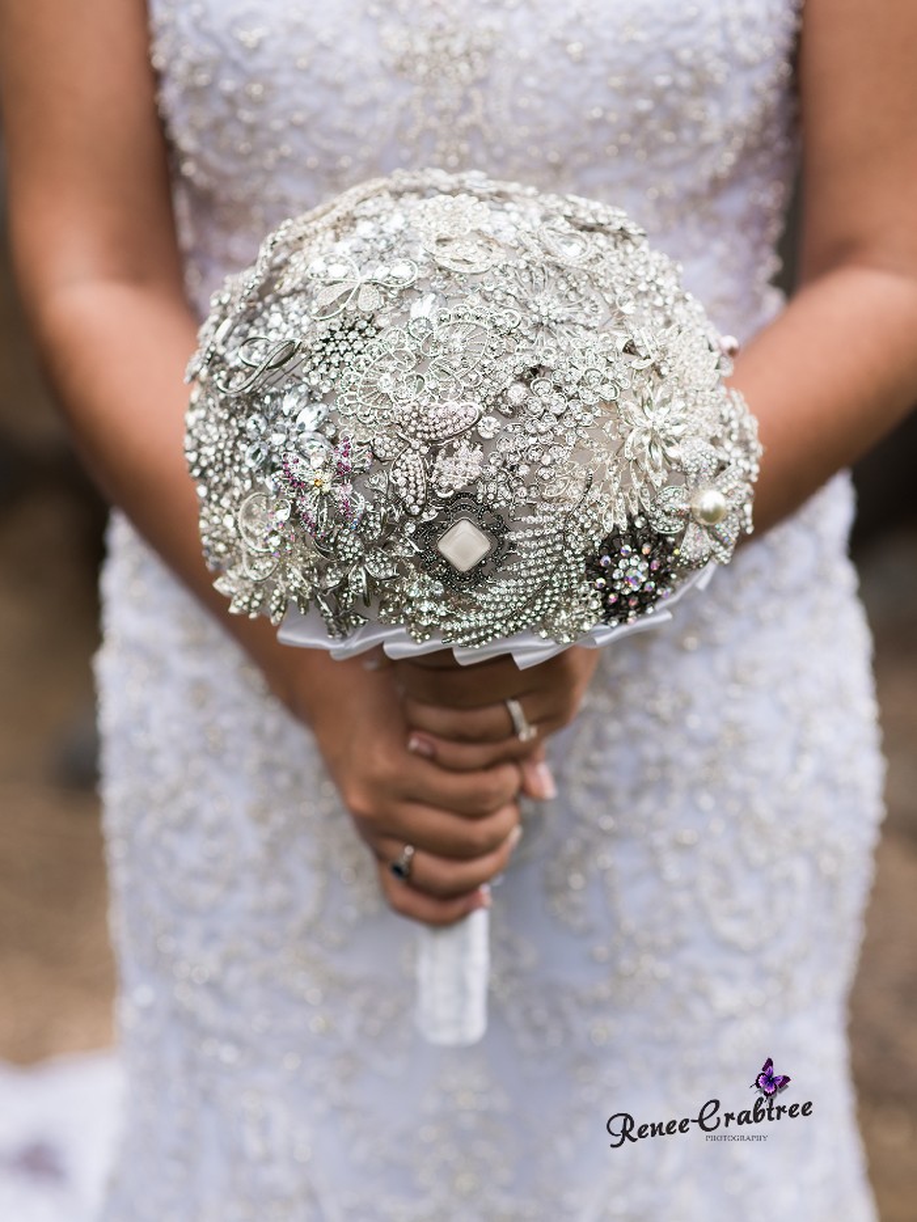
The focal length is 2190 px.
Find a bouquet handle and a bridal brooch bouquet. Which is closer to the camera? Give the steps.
Bouquet handle: pixel (453, 980), depth ≈ 100.6 cm
Bridal brooch bouquet: pixel (464, 427), depth ≈ 81.8 cm
Depths: 81.8 < 100.6
Closer to the camera: bridal brooch bouquet
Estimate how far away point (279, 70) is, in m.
1.058
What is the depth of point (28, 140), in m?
1.076
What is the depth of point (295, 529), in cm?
84.4
